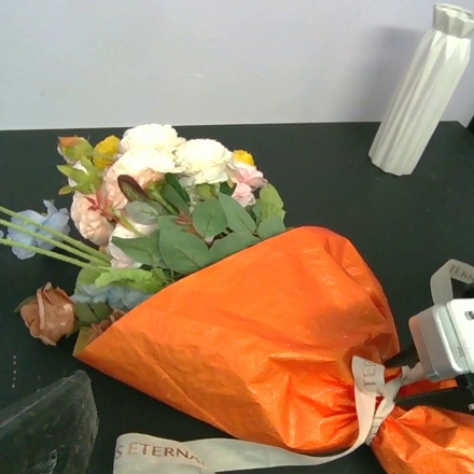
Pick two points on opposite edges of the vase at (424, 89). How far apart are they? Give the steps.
Actual size ≈ 7.3 cm
Opposite edges: (402, 79), (448, 100)
Apparent size = √((448 − 402)² + (100 − 79)²) = 51 px
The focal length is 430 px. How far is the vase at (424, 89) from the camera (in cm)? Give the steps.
Distance = focal length × actual size ÷ apparent size = 430 × 7.3 ÷ 51 = 61.5 cm
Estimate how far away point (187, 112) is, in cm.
64.7
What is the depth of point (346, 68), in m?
0.70
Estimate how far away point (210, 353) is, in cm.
31.3
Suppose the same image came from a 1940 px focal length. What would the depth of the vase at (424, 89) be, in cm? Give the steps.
Distance = focal length × actual size ÷ apparent size = 1940 × 7.3 ÷ 51 = 277.7 cm
